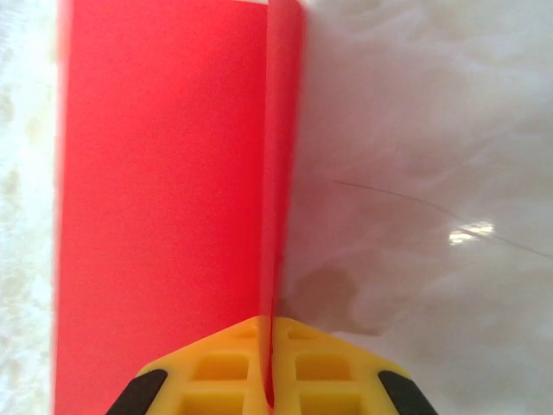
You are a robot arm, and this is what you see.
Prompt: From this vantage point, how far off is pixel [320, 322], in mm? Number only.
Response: 127

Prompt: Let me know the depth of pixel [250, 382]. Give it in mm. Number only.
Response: 61

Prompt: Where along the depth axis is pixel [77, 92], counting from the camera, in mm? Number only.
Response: 156

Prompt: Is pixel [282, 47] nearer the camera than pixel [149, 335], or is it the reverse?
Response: pixel [282, 47]

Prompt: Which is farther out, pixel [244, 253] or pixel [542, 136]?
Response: pixel [244, 253]

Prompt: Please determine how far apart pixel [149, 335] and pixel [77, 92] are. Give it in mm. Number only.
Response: 116

